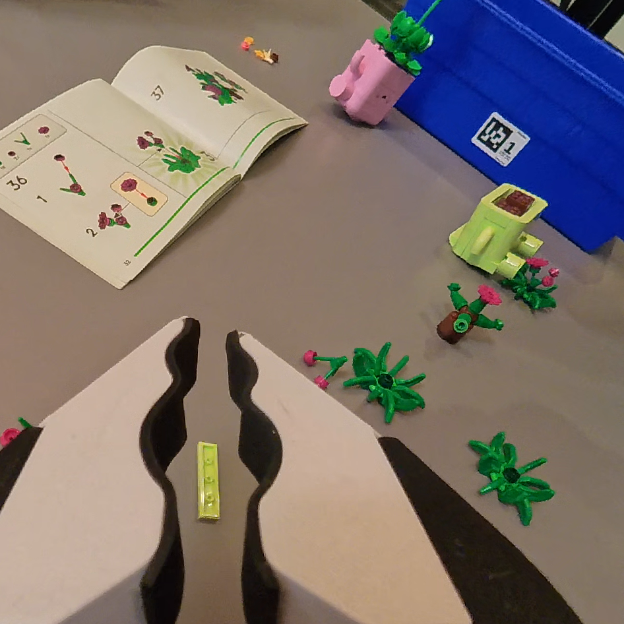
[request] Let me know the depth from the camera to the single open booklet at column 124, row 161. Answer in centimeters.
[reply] 28.7
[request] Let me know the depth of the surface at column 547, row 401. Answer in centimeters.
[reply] 35.4
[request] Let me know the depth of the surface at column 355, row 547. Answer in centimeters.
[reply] 7.3
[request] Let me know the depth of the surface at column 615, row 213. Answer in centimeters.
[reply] 52.5
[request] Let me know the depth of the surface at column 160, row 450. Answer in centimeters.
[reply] 8.6
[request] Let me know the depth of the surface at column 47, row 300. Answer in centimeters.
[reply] 21.6
